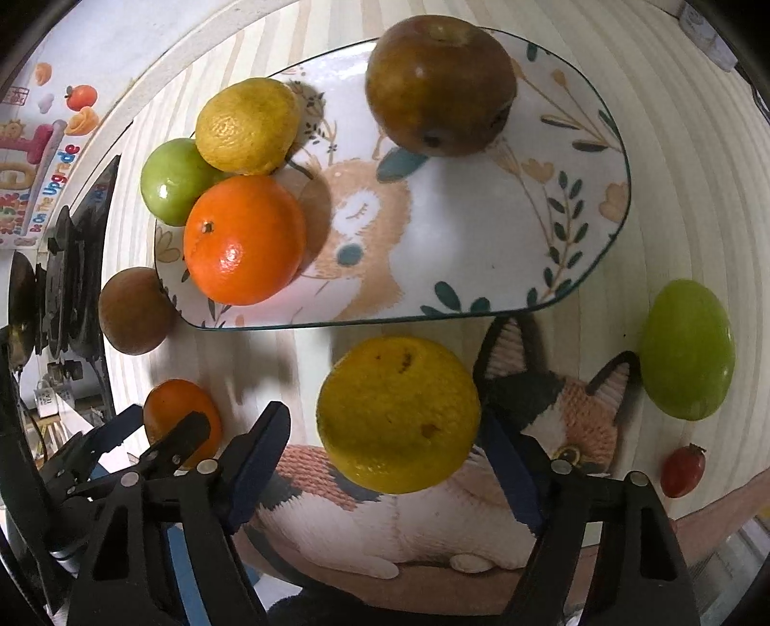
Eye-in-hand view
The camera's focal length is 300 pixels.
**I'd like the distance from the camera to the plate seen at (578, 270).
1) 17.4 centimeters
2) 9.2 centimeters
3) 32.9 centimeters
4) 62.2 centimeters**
2

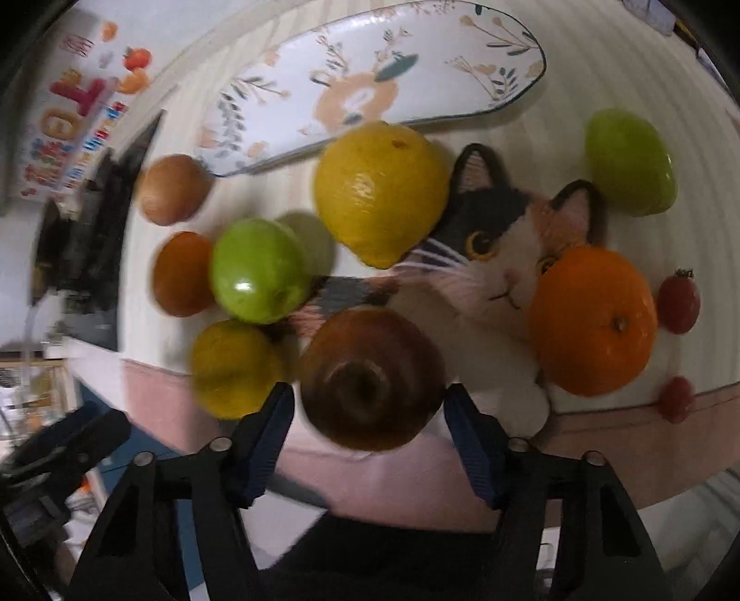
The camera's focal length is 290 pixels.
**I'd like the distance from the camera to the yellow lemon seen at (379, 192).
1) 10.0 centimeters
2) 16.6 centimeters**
1

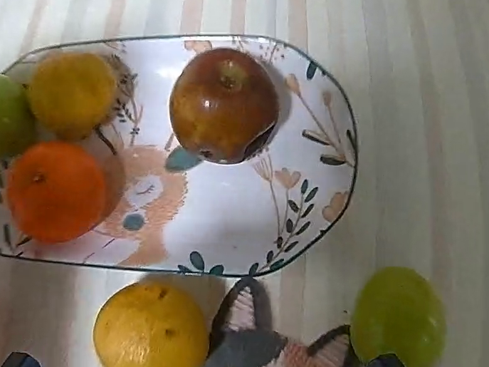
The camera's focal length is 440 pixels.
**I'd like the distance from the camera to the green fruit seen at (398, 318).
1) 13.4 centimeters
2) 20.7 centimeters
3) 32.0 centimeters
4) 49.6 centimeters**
2

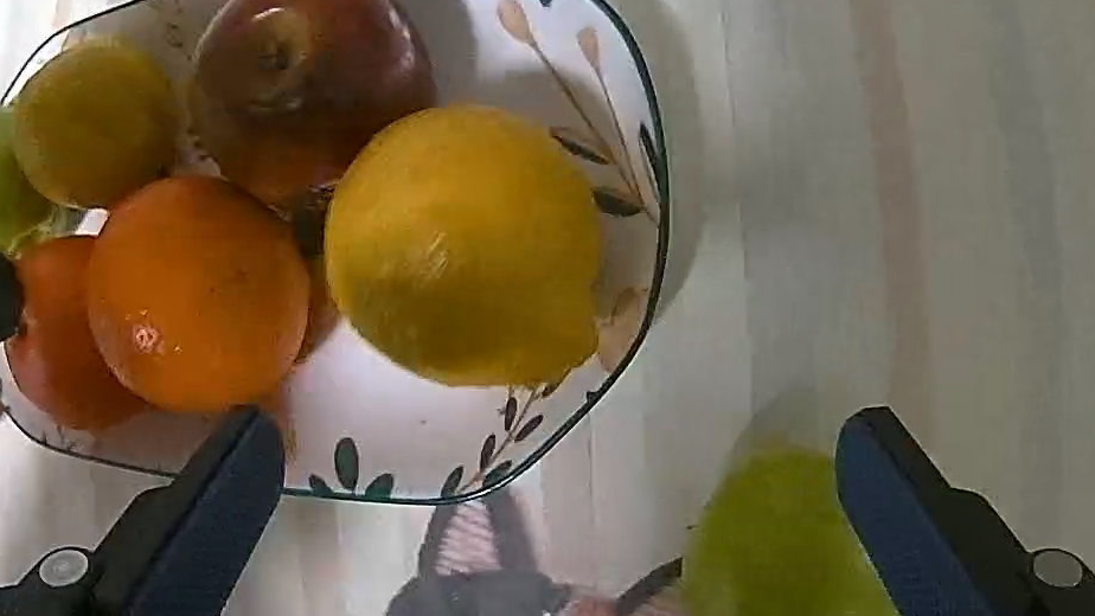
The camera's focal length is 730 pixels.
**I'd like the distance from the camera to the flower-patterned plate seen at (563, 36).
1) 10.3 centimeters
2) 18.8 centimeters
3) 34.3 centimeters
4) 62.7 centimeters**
2

